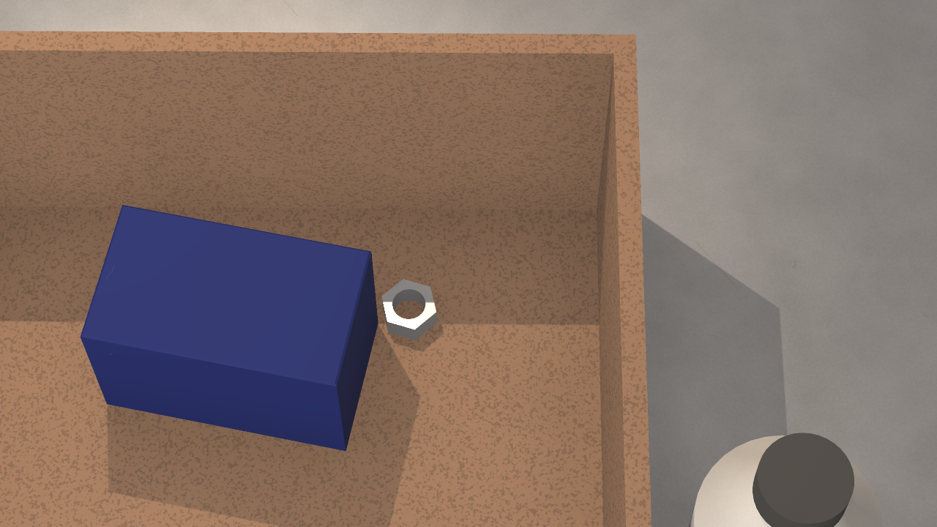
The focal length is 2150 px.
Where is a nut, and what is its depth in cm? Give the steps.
Position in the image: (409, 294)
Opposite edges: (402, 279), (416, 339)
Size in pixels = √((416 - 402)² + (339 - 279)²) = 62 px
True size ≈ 2.4 cm
Depth = focal length × true size / size in pixels = 2150 × 2.4 / 62 = 83.2 cm
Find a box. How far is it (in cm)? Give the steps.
Position in the image: (233, 326)
Opposite edges: (92, 299), (370, 353)
Size in pixels = √((370 - 92)² + (353 - 299)²) = 283 px
True size ≈ 10.9 cm
Depth = focal length × true size / size in pixels = 2150 × 10.9 / 283 = 82.8 cm
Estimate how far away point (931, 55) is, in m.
0.892
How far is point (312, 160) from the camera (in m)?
0.822
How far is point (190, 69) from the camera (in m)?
0.764
